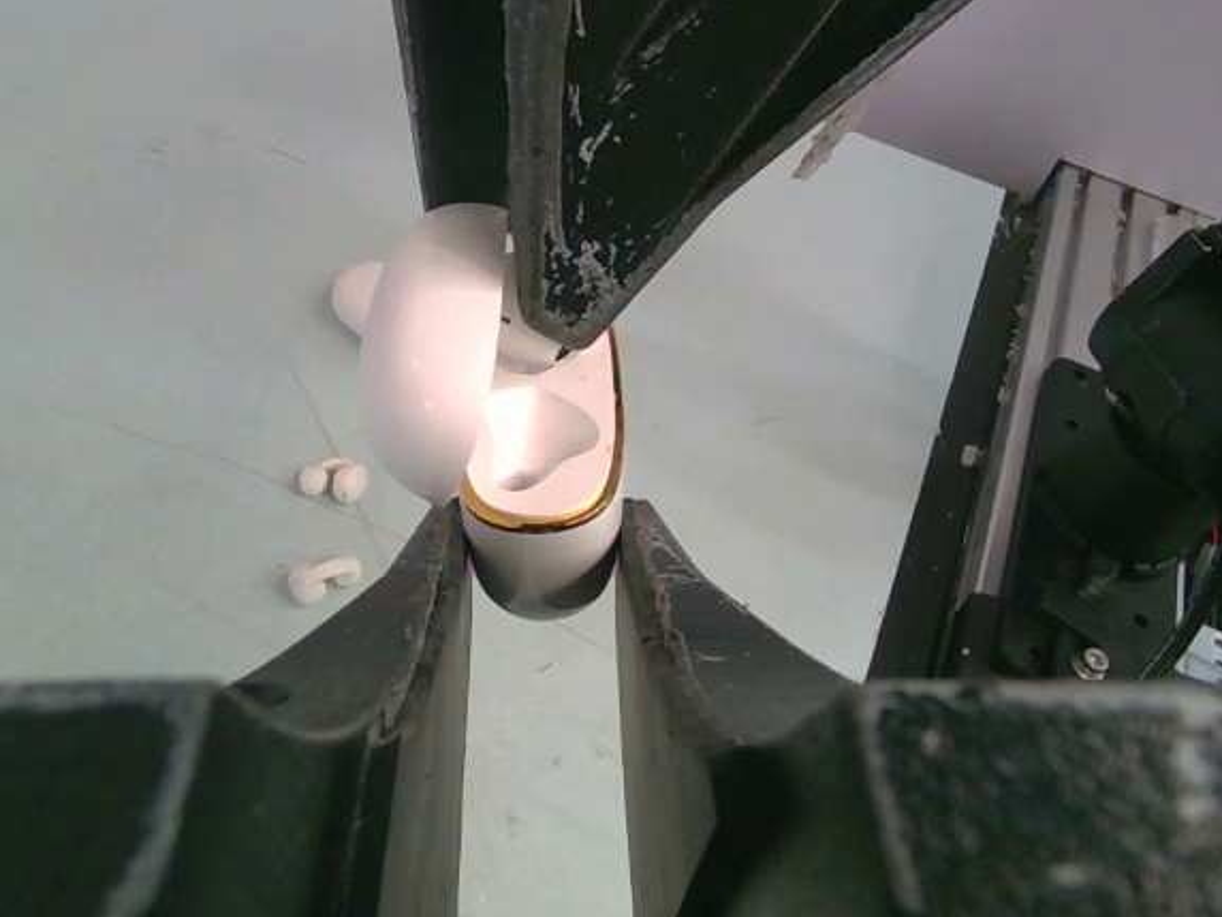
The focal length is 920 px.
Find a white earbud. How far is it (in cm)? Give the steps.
Pixel: (338, 475)
Edge pixels: (298, 480), (366, 480)
Size in the image = 366 - 298 = 68 px
Physical size ~ 2.9 cm
Depth = focal length * physical size / size in the image = 920 * 2.9 / 68 = 39.2 cm
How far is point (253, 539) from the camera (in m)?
0.37
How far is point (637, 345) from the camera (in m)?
0.47
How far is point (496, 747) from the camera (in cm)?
32.9
